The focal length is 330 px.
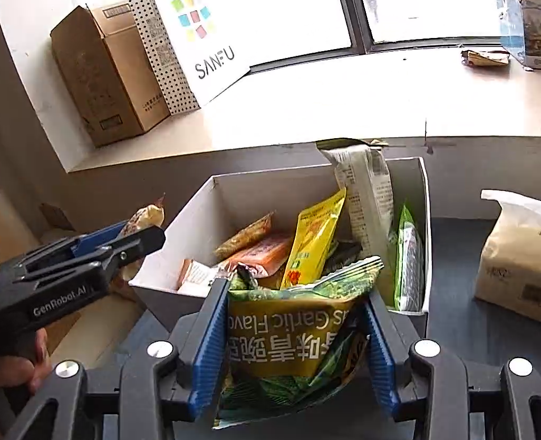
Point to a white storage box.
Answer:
(423, 202)

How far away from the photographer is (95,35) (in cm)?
62.0

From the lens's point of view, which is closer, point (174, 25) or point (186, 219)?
point (186, 219)

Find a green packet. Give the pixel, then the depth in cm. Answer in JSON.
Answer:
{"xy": [407, 261], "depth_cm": 28.4}

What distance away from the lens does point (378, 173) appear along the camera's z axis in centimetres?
33.1

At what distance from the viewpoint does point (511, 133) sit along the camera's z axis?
0.968 feet

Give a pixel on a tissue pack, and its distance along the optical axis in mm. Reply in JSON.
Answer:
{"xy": [539, 261], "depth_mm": 218}

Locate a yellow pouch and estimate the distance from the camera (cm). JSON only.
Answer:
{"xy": [315, 235], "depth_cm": 31.9}

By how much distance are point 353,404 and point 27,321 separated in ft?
0.896

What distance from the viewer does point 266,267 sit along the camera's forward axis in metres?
0.360

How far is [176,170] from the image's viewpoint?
1.906ft

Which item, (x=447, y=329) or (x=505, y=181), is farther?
(x=505, y=181)

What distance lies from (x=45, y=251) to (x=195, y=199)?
0.235 m

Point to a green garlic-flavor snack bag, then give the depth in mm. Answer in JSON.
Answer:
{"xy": [296, 340], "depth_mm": 96}

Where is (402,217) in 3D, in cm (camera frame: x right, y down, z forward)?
(13.8, -0.2, 32.2)

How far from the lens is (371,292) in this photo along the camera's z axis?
103 millimetres

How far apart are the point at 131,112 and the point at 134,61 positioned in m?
0.134

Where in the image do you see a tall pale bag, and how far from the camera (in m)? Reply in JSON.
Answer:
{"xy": [364, 192], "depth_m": 0.322}

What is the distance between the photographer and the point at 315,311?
3.80 inches

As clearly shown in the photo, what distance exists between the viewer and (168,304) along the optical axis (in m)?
0.307

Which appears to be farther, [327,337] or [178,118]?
[178,118]

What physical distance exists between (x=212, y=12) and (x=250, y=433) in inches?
39.49

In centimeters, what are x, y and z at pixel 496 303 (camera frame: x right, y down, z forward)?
(23.7, 9.2, 27.5)
